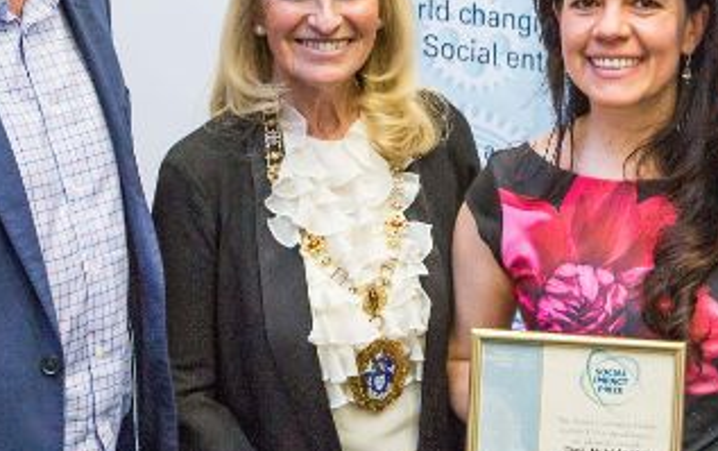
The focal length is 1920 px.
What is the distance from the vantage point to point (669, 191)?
283cm

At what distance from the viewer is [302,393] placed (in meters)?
3.04

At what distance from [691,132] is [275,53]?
2.24 ft

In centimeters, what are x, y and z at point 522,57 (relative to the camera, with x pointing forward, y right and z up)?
(384, 33, 34)

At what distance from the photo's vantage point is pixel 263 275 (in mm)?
3045

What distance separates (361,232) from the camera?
307 cm

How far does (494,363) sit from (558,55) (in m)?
0.50

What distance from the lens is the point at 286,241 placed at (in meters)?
3.05

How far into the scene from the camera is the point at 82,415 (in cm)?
289

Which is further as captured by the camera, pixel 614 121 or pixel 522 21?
pixel 522 21

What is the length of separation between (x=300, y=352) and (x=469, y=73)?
42.1 inches

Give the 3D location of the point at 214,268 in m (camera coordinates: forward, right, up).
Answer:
(3.07, -0.23, -0.07)

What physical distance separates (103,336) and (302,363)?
0.33m

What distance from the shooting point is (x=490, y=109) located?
12.8ft

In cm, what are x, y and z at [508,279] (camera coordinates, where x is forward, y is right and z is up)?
(299, 23, -8)

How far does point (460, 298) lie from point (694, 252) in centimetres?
42

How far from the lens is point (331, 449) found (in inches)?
121

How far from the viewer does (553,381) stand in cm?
279

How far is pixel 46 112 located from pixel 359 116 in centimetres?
58

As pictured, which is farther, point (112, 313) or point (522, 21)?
point (522, 21)

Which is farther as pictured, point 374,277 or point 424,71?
point 424,71
